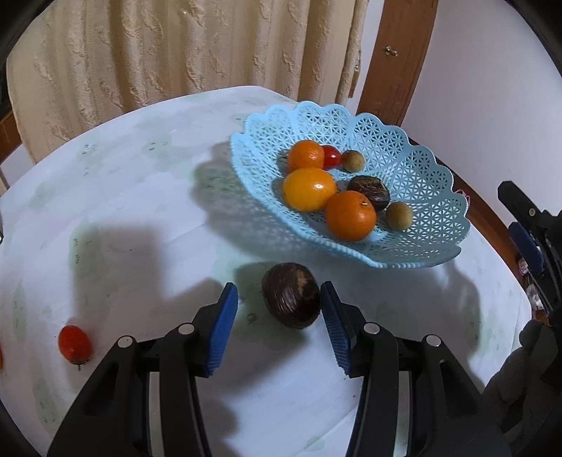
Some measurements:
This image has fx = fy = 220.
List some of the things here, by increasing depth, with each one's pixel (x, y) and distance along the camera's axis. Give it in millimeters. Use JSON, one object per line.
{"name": "dark brown round fruit", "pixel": [291, 293], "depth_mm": 111}
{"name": "orange fruit", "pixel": [350, 215], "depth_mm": 148}
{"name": "orange fruit", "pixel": [308, 189], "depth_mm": 159}
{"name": "dark brown round fruit", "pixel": [372, 188], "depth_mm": 175}
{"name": "orange fruit", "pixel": [305, 153], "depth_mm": 181}
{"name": "blue plastic basket", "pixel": [411, 174], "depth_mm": 204}
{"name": "red cherry tomato", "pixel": [332, 157], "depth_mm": 208}

